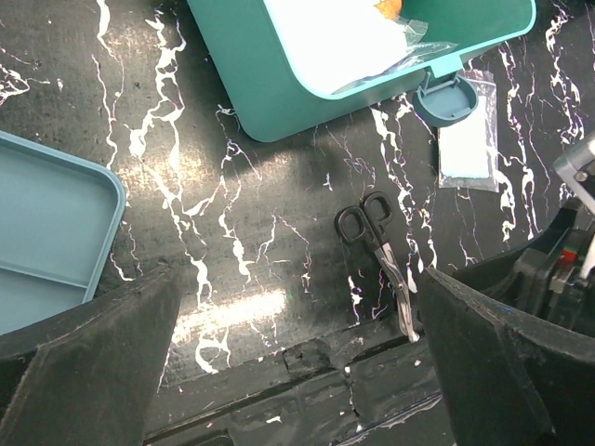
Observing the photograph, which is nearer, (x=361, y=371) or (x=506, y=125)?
(x=361, y=371)

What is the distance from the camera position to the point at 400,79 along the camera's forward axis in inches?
9.90

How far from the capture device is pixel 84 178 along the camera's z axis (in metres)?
0.283

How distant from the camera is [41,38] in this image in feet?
0.923

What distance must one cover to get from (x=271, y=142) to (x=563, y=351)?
0.286m

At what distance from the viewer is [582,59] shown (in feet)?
1.696

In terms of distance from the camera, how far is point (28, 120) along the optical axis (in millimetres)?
275

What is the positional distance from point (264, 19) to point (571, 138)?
458mm

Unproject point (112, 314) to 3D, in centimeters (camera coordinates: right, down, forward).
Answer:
(-4.5, 2.2, 9.8)

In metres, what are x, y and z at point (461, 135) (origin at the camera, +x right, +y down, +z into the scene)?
(0.172, -0.092, 0.419)

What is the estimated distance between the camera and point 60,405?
77 millimetres

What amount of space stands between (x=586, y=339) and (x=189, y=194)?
278 mm

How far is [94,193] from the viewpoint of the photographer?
0.285 meters

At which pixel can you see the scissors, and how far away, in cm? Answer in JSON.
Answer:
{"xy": [377, 252], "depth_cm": 37.5}

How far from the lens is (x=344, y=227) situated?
36.4 centimetres

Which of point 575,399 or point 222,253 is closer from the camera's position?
point 575,399

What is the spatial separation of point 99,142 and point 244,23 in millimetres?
136

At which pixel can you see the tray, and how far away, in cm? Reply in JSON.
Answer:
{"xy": [1, 223], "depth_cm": 26.4}
